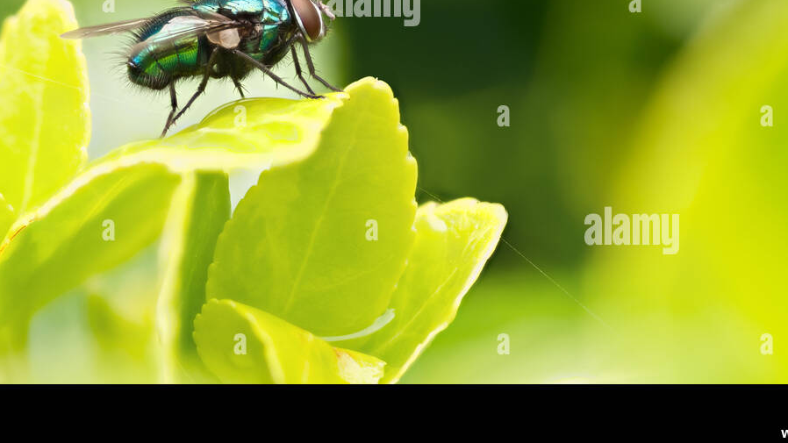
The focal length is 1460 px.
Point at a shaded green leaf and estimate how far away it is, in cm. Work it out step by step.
Position in the image: (327, 223)
Endpoints: (270, 311), (398, 111)
Size in the image = sqrt((398 - 270)^2 + (311 - 111)^2) = 237 px
True size ≈ 1.0 cm
Distance from the camera = focal length * true size / size in the image = 1460 * 1.0 / 237 = 6.2 cm
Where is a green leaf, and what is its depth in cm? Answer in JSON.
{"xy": [132, 200], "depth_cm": 6.4}
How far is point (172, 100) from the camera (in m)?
0.095
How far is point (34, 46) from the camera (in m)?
0.069
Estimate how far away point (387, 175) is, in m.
0.063
